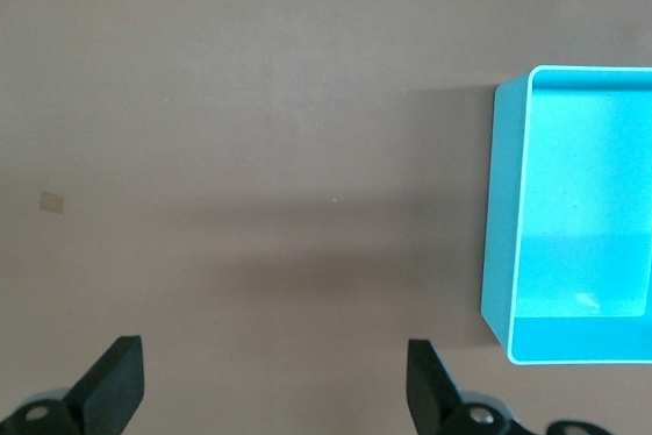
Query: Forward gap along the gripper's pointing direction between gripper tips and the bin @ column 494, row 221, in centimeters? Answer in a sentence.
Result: Looking down the gripper's axis, the fingertips are behind the bin @ column 494, row 221 by 37.5 centimeters.
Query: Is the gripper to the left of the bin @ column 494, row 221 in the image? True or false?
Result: True.
